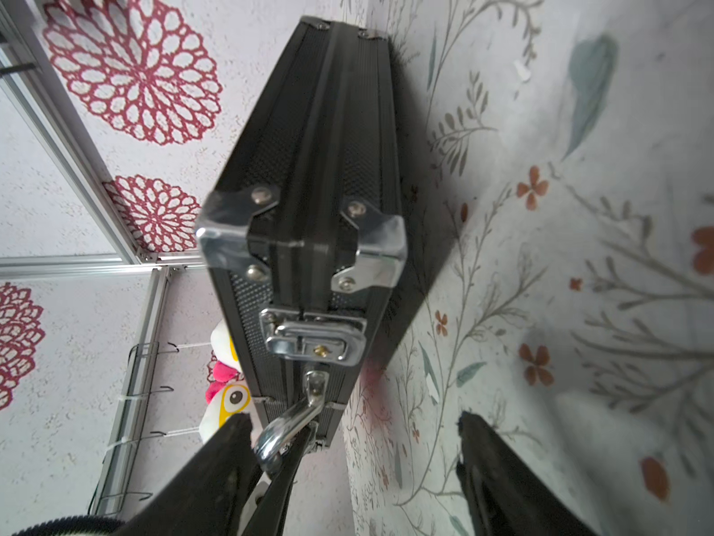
| distance camera to the spot at pixel 328,60 | 7.1 inches |
| more distant of the handle at pixel 292,418 / the spot at pixel 523,306 | The handle at pixel 292,418 |
| the handle at pixel 292,418 ↔ the spot at pixel 453,254 distance | 5.0 inches |
